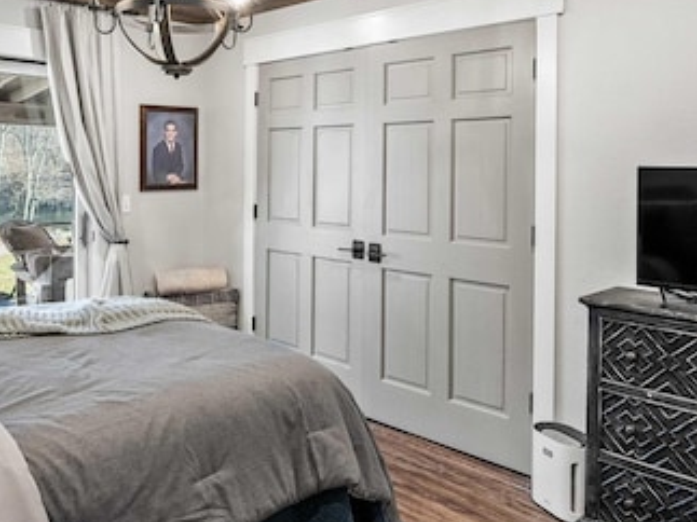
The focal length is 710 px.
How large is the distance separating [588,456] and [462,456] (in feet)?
3.30

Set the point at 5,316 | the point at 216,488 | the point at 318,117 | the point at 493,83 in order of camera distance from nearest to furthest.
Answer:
the point at 216,488
the point at 5,316
the point at 493,83
the point at 318,117

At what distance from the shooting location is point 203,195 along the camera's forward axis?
194 inches

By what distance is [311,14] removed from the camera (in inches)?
169

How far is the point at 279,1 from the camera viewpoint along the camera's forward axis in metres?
4.35

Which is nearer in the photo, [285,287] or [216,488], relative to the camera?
[216,488]

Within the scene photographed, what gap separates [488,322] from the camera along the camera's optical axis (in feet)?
12.3

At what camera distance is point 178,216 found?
4.79m

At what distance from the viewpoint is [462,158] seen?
12.3ft

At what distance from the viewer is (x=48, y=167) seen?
4148mm

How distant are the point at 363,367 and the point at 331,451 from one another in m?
1.97

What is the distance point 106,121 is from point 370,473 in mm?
2779

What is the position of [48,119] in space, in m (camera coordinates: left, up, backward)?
(1.86, 0.87, -4.09)

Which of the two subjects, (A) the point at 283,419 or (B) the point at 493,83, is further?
(B) the point at 493,83

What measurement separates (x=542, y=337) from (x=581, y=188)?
72 centimetres

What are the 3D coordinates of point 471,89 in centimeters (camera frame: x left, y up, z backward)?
(-61, 88, -367)

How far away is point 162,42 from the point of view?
2183 mm

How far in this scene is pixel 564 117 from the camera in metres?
3.36

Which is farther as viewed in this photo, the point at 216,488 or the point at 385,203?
the point at 385,203

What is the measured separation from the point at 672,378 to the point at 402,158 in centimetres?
177

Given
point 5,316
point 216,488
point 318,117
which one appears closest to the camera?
point 216,488

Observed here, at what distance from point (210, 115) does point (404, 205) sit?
1.71 meters

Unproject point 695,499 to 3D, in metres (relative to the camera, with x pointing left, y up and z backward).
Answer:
(-1.15, -0.79, -2.71)
